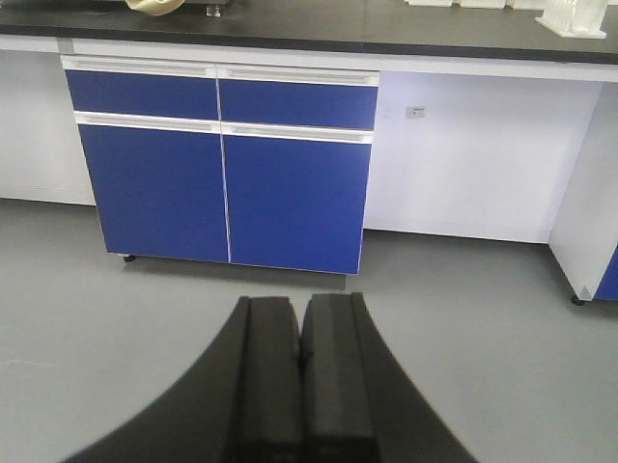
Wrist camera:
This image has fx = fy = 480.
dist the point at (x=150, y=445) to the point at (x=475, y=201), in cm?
Approx. 165.7 centimeters
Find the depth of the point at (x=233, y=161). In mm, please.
Approx. 1264 millimeters
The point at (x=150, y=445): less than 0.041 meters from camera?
No
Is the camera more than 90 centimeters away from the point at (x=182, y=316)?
Yes
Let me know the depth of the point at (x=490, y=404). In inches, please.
Approx. 44.4 inches
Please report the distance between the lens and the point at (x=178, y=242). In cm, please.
Approx. 142.3 centimeters
